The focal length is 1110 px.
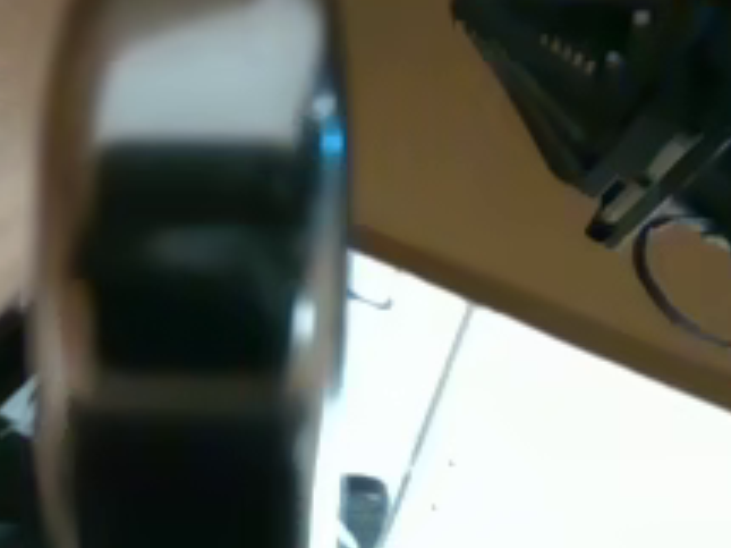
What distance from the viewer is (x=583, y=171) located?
1.318ft

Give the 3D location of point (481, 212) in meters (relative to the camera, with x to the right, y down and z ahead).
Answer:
(0.088, -0.049, 0.881)

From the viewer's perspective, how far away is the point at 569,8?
0.41m

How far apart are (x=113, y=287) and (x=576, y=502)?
258.9 centimetres

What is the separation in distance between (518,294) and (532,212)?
6.9 cm

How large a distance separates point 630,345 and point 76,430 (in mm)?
864

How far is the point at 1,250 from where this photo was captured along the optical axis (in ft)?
1.59

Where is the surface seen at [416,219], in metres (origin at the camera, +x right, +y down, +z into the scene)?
(0.038, -0.044, 0.898)

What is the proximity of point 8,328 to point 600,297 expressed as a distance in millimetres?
499

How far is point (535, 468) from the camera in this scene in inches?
99.80

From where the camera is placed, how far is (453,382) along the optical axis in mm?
2517

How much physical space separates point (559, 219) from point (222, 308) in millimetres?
826

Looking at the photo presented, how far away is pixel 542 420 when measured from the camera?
2491mm

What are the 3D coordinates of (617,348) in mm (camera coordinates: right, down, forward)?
(193, 58, 892)

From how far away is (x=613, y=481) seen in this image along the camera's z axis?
2506 mm

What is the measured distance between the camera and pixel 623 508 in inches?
99.33

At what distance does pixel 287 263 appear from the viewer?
50 mm
